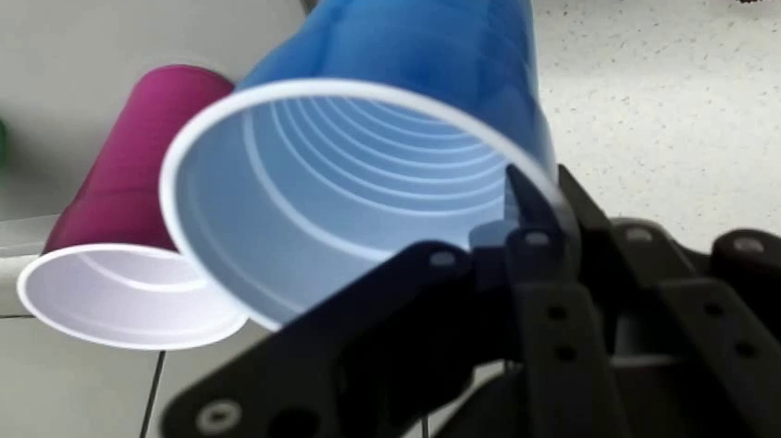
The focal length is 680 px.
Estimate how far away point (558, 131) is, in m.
0.396
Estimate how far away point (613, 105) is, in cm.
38.1
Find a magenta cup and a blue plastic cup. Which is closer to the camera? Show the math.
Magenta cup: pixel (112, 288), depth: about 32.2 cm
Blue plastic cup: pixel (338, 165), depth: about 21.1 cm
Depths: 21.1 < 32.2
Answer: blue plastic cup
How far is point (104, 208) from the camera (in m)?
0.269
